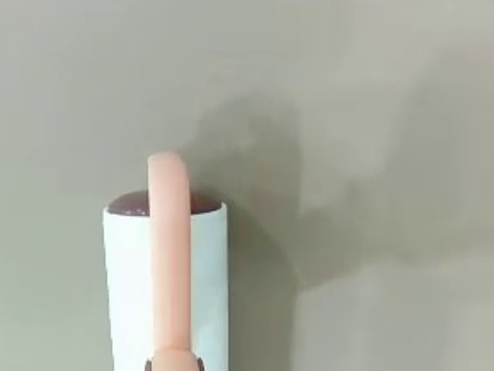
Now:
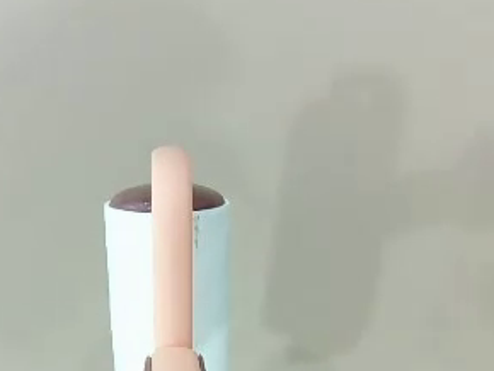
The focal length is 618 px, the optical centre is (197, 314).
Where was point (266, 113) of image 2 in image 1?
[174, 113]
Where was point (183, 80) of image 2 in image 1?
[68, 82]
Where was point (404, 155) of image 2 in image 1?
[365, 154]
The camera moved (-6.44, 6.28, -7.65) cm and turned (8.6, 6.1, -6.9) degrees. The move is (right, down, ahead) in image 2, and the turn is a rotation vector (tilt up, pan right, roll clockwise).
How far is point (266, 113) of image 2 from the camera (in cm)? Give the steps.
Same point in image 1: (174, 113)
Lens distortion: too large to triangulate
Depth by eye ≈ 32.0 cm
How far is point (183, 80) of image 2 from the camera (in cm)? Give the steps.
Same point in image 1: (68, 82)
Lens distortion: too large to triangulate
Depth by eye ≈ 33.4 cm
